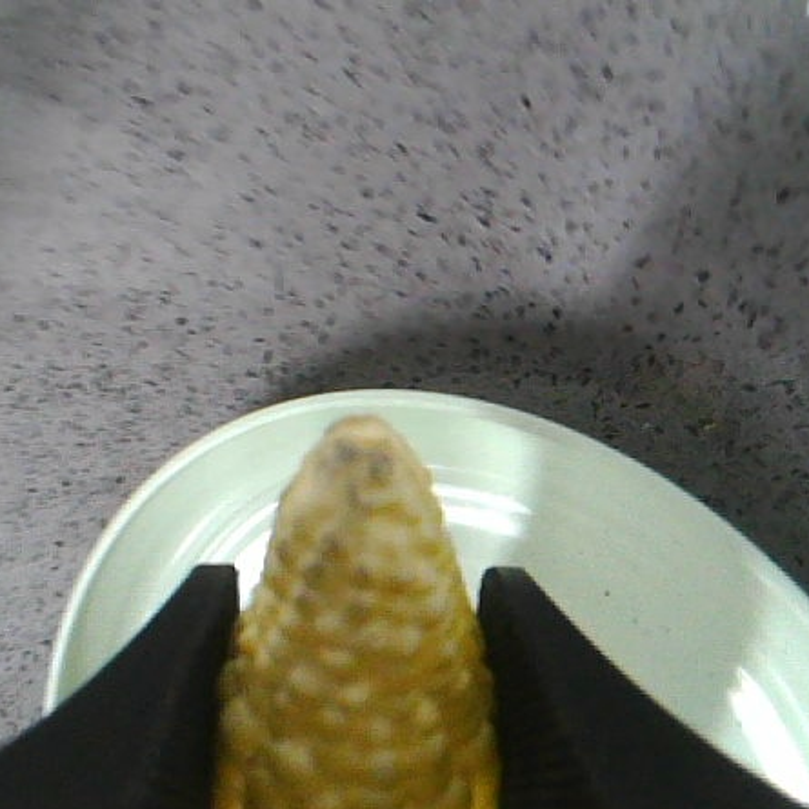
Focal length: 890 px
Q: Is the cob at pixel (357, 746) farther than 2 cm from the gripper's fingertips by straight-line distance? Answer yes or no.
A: yes
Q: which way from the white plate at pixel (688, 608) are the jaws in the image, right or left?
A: left
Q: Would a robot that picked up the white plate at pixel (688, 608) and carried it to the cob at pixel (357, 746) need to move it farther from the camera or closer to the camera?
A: closer
